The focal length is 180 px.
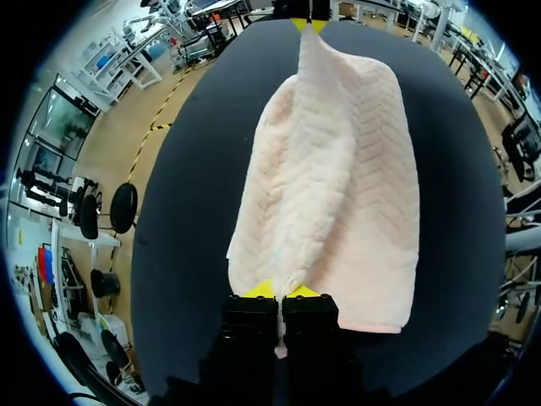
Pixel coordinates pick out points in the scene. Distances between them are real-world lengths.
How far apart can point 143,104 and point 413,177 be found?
8.664 feet

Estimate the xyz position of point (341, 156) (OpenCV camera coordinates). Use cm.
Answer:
(5.9, -4.9, 15.2)

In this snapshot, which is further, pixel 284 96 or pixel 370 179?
pixel 284 96

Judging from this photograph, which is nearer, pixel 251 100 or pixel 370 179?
pixel 370 179

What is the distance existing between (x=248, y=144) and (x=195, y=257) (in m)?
0.157

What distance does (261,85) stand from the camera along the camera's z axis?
24.3 cm

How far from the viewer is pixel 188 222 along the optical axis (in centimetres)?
20.7

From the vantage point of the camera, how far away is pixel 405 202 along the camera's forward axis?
0.485 ft

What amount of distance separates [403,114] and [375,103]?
0.142 ft

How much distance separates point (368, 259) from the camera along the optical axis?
0.468ft

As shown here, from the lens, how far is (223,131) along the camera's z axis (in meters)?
0.231

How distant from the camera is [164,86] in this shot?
4.855 ft

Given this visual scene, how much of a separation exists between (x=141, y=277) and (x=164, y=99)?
2.058 meters

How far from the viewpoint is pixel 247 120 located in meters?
0.228

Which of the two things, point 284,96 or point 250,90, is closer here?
point 284,96

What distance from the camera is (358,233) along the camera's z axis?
0.490 feet

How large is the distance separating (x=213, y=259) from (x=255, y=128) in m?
0.175

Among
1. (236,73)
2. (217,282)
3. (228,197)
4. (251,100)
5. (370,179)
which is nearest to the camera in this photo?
(370,179)

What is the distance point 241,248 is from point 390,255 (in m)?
0.143

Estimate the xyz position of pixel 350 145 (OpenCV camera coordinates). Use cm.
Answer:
(7.1, -6.2, 15.6)

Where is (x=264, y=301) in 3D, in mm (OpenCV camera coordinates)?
(-8, 53, 94)

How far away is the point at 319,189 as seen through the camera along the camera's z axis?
14.8 cm

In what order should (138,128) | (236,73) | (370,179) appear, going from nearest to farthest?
(370,179) < (236,73) < (138,128)
